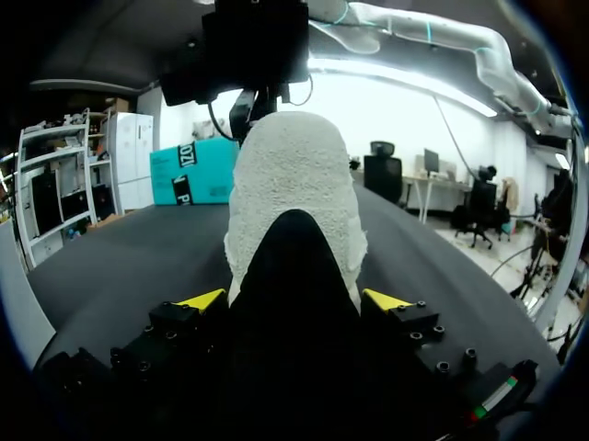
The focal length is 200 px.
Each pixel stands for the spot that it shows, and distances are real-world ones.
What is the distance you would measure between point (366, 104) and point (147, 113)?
3827mm

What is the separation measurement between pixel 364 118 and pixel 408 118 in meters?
0.84

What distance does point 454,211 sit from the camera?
253.6 cm

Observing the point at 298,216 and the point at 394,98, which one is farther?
the point at 394,98

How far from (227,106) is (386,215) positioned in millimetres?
3590

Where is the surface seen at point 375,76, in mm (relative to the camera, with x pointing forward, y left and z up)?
(2430, -1409, 2601)

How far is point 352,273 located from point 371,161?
2086 mm

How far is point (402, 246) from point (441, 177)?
3401 millimetres

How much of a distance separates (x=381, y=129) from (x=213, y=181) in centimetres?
321.0

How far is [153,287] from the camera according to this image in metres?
0.14

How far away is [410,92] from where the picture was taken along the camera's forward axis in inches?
95.49

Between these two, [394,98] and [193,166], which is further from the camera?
[394,98]

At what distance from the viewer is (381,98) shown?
2.56m

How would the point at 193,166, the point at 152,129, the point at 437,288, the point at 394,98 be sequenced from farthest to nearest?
the point at 394,98
the point at 152,129
the point at 193,166
the point at 437,288

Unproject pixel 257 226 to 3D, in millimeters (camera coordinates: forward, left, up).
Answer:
(87, 17, 0)

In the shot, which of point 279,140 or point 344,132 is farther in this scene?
point 344,132

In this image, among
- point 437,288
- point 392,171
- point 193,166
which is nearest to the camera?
point 437,288

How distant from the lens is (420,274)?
15.7cm

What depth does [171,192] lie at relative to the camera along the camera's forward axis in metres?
0.44

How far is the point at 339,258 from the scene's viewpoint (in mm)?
86

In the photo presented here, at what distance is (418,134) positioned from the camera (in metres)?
2.66

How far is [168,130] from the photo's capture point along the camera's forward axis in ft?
8.54

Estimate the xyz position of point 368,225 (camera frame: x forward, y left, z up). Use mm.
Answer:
(295, -117, 0)
